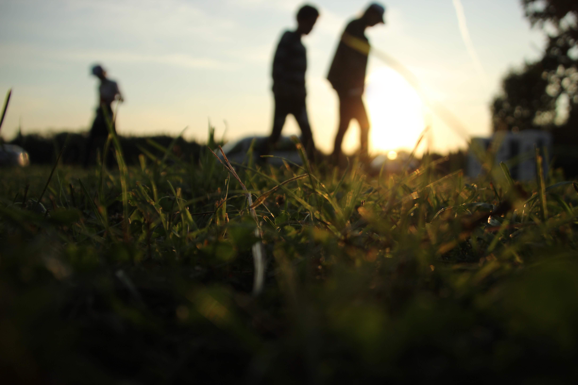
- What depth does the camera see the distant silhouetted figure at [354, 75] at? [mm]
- About 4882 mm.
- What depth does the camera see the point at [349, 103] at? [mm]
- About 4854 mm.
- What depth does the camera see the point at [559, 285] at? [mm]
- About 1313 mm.
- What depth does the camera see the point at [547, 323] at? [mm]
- About 1313 mm.
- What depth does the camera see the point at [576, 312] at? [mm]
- About 1307 mm.
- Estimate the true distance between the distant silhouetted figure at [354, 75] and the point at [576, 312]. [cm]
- Somewhere around 391.0 cm.
